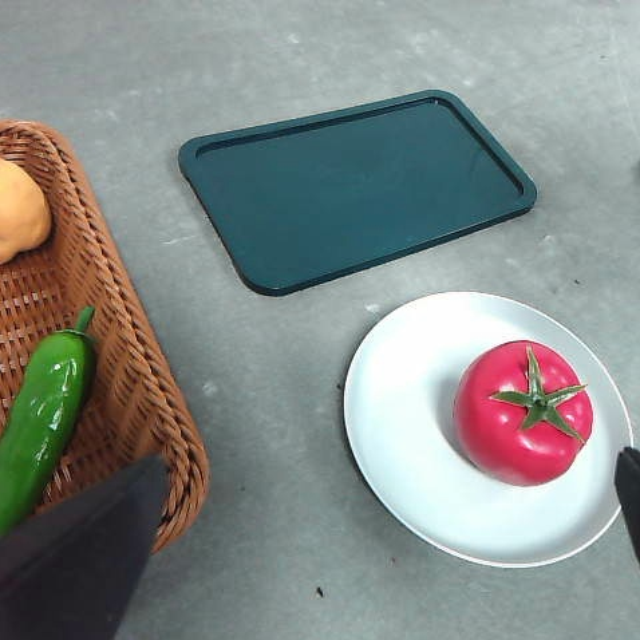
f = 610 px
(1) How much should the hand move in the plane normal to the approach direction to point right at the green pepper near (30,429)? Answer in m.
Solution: 0.182 metres to the left / 0.085 metres down.
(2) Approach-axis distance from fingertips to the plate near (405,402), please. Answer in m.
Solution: 0.242 metres.
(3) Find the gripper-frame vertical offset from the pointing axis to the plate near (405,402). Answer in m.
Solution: 0.114 metres down.
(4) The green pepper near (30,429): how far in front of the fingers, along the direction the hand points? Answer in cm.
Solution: 16.1 centimetres.
